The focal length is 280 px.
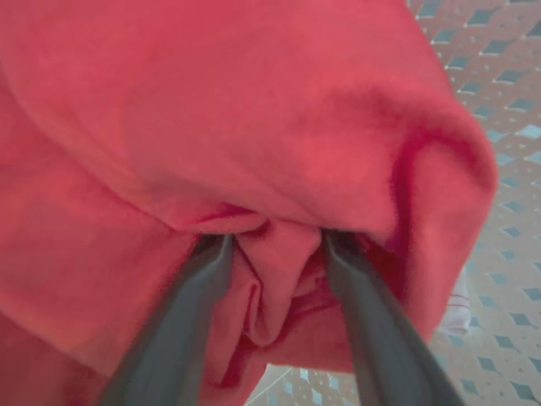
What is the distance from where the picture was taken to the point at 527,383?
0.308 ft

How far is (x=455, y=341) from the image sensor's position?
4.74 inches

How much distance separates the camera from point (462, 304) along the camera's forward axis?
0.127 metres

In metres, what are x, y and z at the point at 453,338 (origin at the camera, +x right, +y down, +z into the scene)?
(0.084, 0.063, 0.122)

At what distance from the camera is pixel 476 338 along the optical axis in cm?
11.5

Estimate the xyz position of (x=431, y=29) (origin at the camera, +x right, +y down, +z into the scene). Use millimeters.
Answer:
(64, -69, 101)

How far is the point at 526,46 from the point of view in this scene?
8.1 cm

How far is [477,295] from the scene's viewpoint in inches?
4.87

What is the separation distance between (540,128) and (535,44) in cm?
3.2

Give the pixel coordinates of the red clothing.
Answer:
[264,113]

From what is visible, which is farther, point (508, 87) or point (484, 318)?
point (484, 318)

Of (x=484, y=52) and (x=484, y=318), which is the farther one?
(x=484, y=318)

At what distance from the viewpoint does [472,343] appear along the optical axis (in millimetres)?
115

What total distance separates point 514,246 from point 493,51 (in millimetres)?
85

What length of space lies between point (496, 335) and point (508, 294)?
0.061ft

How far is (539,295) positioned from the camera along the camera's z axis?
0.104m

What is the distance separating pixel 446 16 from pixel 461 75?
0.024 m
